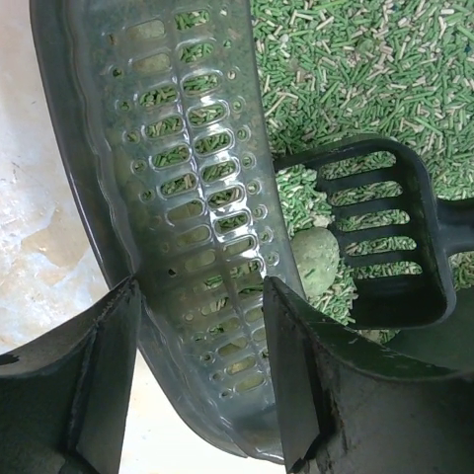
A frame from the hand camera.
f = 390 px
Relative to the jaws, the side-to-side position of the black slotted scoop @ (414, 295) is four inches right.
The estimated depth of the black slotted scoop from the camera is seven inches.
